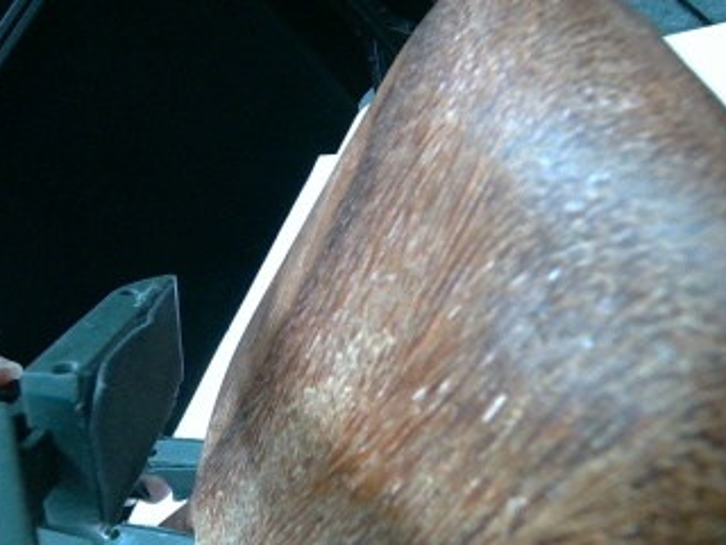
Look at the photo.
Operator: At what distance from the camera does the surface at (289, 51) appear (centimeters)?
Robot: 141.1 cm.
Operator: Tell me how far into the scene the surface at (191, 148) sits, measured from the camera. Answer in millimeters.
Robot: 1253 mm.
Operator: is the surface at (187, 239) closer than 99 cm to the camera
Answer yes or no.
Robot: No.
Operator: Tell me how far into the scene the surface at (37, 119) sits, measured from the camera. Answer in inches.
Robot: 38.9 in.
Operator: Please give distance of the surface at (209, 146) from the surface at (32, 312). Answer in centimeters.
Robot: 59.4 cm.
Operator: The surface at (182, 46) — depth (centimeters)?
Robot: 120.0 cm.
